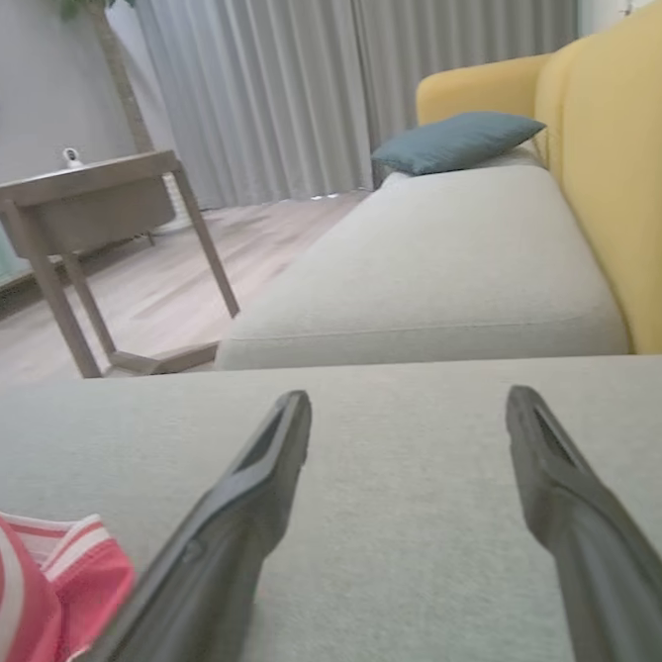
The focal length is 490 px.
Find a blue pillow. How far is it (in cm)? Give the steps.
Location: (443, 146)
Endpoints: (387, 165), (532, 119)
Size in pixels = √((532 - 387)² + (165 - 119)²) = 152 px
Actual size ≈ 51.2 cm
Distance from the camera = focal length · actual size / size in pixels = 490 · 51.2 / 152 = 165.1 cm
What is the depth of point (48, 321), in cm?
201.8
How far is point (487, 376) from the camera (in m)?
0.40
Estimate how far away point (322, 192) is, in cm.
383.0
